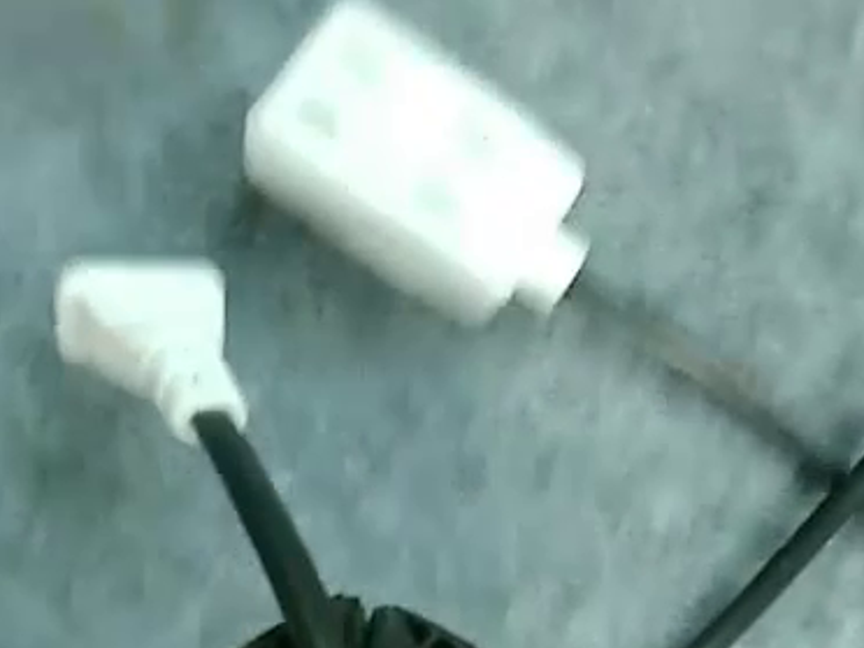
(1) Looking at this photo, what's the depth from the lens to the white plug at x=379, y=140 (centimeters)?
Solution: about 16.1 centimeters
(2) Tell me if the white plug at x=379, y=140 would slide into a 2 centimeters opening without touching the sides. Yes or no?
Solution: no
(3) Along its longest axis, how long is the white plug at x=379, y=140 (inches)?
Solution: about 2.2 inches
